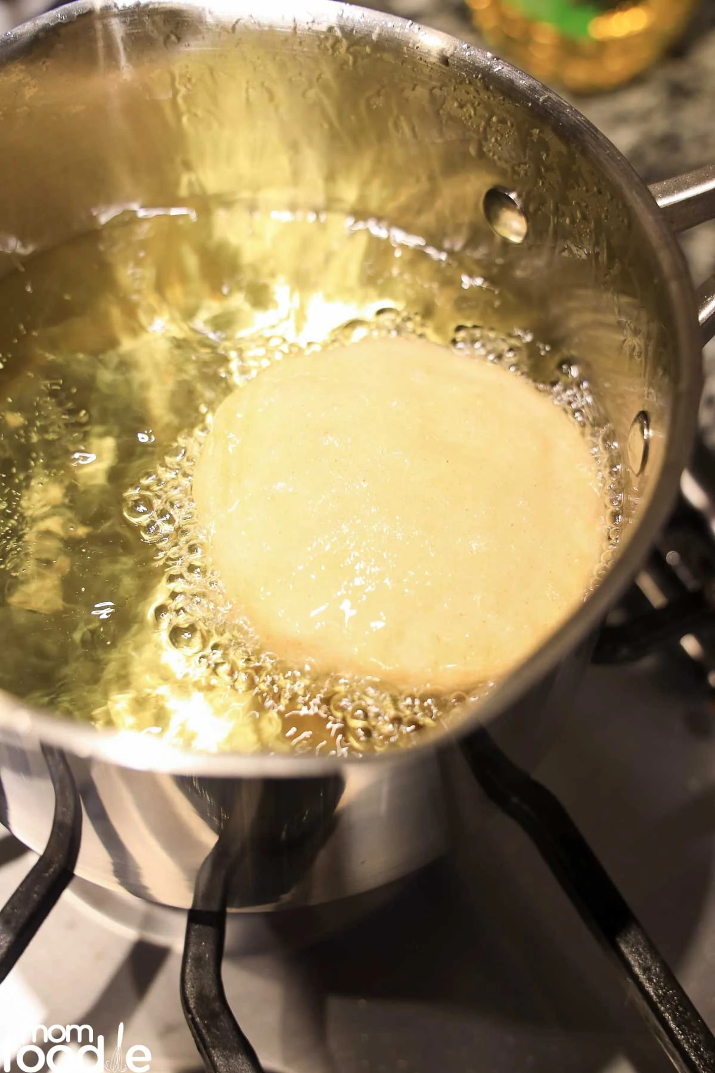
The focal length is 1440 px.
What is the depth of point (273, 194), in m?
0.417
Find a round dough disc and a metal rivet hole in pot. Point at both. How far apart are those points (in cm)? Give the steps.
Round dough disc: pixel (399, 512), depth ~ 34.2 cm
Metal rivet hole in pot: pixel (638, 442), depth ~ 34.7 cm
Gap across the image ~ 6.0 cm
Depth gap = 34.7 - 34.2 = 0.5 cm
Distance = sqrt(gap across the image**2 + depth gap**2) = sqrt(6.0**2 + 0.5**2) = 6.0 cm
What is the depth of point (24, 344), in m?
0.402
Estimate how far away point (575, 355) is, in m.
0.391
